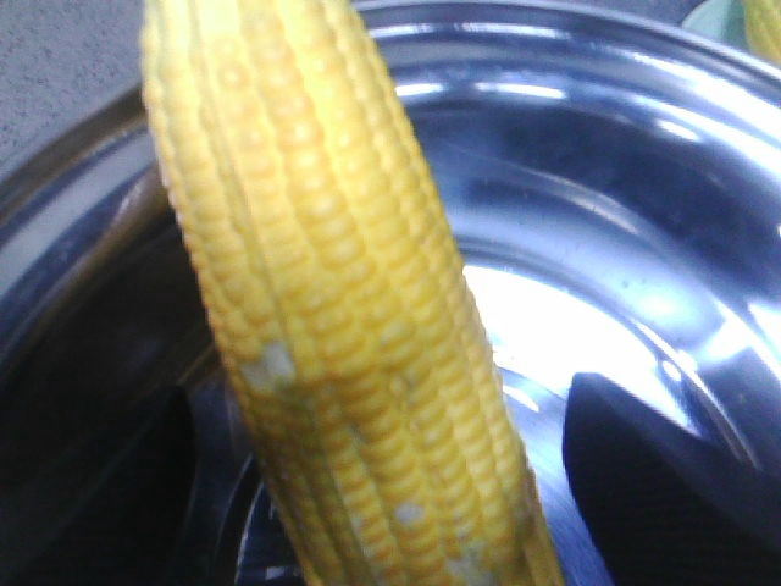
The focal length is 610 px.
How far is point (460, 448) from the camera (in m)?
0.103
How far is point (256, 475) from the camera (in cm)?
16.5
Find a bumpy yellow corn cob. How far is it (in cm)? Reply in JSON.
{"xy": [350, 336], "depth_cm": 9.5}
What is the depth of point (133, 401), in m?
0.142
